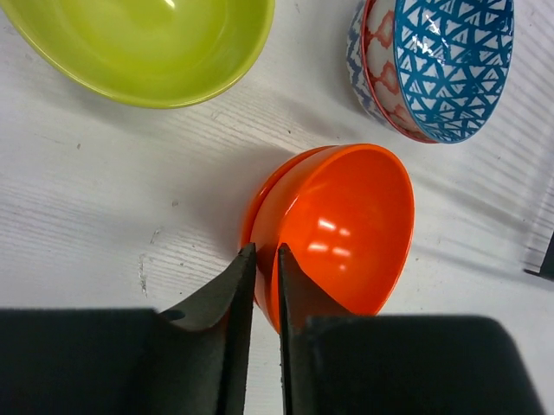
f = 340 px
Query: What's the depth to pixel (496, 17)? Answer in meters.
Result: Looks like 0.217 m.
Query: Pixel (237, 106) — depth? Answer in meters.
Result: That's 0.216 m.
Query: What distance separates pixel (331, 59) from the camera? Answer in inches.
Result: Somewhere near 9.3 in.
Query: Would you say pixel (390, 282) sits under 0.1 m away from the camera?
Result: no
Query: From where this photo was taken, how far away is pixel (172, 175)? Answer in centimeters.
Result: The camera is 20.7 cm from pixel (172, 175).
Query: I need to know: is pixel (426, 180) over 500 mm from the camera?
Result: no
